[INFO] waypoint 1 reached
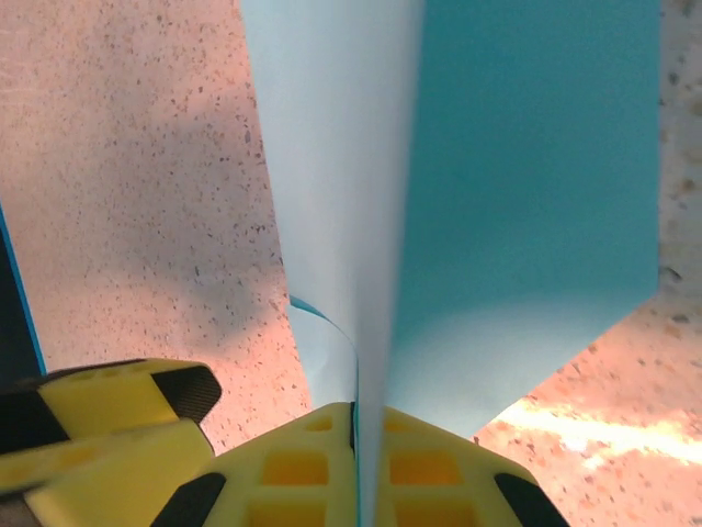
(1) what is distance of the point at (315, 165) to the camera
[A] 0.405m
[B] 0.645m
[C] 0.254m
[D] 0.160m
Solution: [D]
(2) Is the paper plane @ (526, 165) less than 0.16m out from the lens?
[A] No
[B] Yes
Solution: [B]
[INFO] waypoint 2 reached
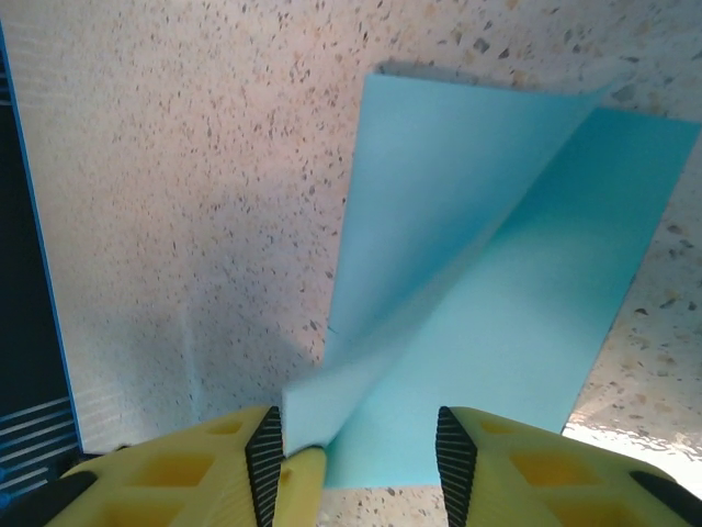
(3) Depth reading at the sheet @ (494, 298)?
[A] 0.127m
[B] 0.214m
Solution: [A]
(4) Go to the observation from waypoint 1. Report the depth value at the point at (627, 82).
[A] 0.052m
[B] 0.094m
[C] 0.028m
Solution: [B]
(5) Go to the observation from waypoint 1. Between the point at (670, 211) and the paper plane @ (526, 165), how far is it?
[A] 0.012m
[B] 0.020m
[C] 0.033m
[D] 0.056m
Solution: [C]
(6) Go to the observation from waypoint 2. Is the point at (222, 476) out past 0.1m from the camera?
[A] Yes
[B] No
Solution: [B]
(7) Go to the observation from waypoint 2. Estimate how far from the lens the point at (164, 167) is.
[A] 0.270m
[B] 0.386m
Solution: [A]
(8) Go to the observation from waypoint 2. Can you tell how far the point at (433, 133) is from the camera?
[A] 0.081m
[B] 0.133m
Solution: [B]
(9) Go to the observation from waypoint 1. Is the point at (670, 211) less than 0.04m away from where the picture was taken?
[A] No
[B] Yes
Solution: [A]
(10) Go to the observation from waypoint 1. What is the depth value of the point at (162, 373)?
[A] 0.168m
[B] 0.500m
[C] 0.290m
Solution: [A]
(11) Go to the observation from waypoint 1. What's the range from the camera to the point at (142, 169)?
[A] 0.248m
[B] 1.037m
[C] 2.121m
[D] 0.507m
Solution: [A]
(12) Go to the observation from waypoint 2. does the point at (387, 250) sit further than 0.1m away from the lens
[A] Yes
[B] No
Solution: [A]
